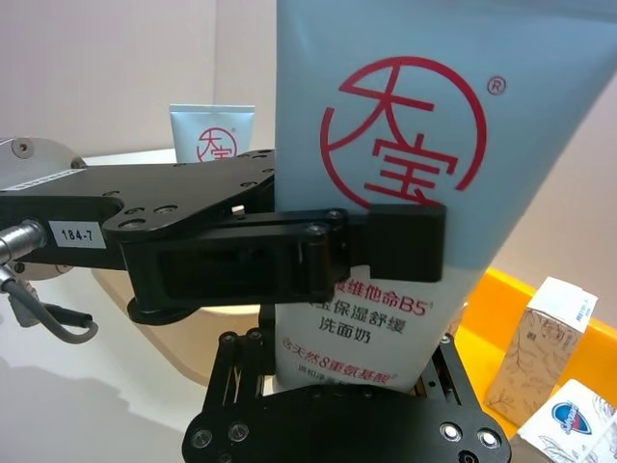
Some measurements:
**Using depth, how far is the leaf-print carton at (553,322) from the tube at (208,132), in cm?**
30.1cm

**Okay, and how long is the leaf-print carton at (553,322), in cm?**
Looks like 11.2cm.

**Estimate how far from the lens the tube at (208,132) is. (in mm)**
Around 331mm.

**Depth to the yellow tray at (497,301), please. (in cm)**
Looks like 35.0cm.

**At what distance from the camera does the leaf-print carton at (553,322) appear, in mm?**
I'd estimate 247mm.

